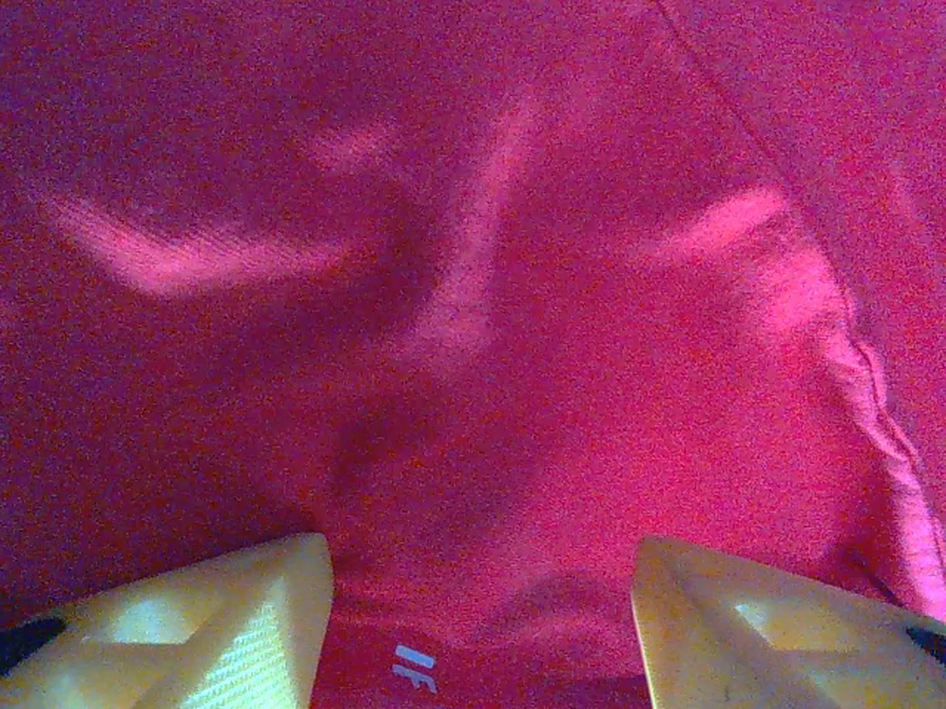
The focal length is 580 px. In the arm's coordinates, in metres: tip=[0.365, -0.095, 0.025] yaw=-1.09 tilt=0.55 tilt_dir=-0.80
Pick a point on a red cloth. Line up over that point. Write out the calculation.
Red cloth: at (473, 325)
Where the gripper would land: (468, 551)
Offset right in the picture ≈ 0.006 m
Offset up in the picture ≈ 0.037 m
Picture right, in the arm's axes = (cos(yaw), sin(yaw)) = (cos(-1.09), sin(-1.09)) = (0.462, -0.887)
Picture up, in the arm's axes = (-sin(yaw), cos(yaw)) = (0.887, 0.462)
Move = offset right · picture right + offset up · picture up = 0.006 · (0.462, -0.887) + 0.037 · (0.887, 0.462) = (0.036, 0.012) m
New position = tip + move = (0.365, -0.095) + (0.036, 0.012) = (0.401, -0.083) m
Length of the move = √(0.036² + 0.012²) = 0.038 m
Already lined up (within 0.02 m)? 0.038 ≥ 0.02, so no
